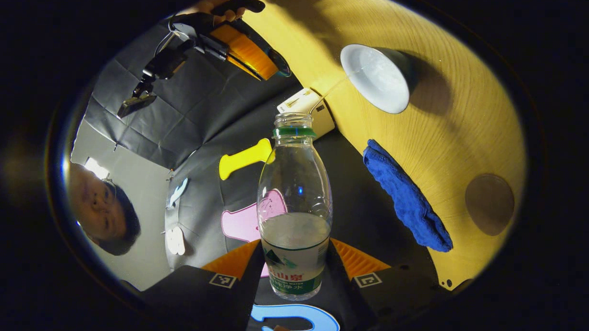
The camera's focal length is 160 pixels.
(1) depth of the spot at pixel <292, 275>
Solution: 93 millimeters
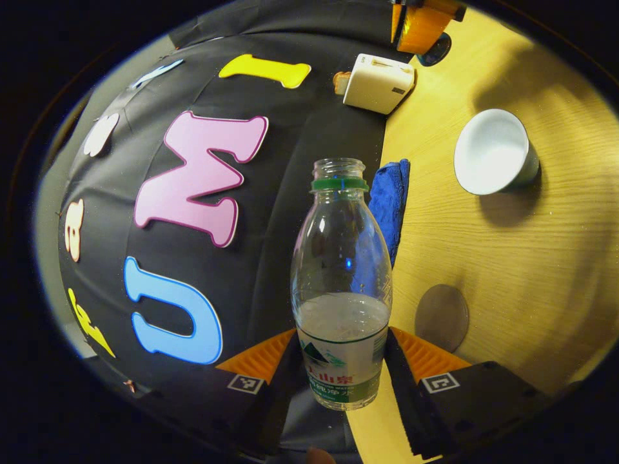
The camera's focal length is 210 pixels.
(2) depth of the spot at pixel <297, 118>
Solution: 441 millimeters
